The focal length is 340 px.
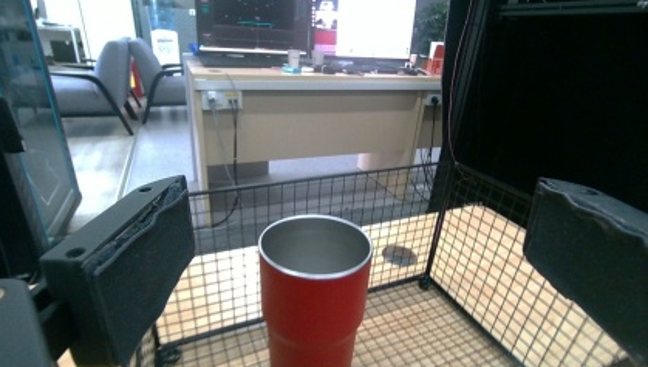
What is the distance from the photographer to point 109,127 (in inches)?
114.79

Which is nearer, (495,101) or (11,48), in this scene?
(11,48)

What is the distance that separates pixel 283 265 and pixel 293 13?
1.830 meters

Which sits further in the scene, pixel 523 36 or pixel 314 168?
pixel 314 168

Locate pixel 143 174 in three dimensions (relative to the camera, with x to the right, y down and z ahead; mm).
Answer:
(-1144, -59, 2111)

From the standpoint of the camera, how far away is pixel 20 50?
1.176 m

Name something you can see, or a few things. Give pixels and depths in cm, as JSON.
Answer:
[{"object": "red cup", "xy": [314, 299], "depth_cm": 22.1}]

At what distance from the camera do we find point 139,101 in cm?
327.3

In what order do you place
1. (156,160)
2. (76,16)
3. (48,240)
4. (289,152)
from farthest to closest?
(76,16) > (156,160) > (289,152) > (48,240)

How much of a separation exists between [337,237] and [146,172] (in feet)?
7.146

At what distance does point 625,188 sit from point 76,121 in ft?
12.314

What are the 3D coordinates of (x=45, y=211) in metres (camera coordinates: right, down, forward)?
(-1.087, 0.109, 1.297)

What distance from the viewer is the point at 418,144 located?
6.438 ft

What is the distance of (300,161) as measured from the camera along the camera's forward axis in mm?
2448

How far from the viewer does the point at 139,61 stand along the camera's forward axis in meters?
2.931

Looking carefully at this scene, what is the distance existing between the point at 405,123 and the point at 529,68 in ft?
2.291

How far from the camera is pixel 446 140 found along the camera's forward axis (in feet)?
5.070

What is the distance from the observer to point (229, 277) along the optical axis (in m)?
0.418
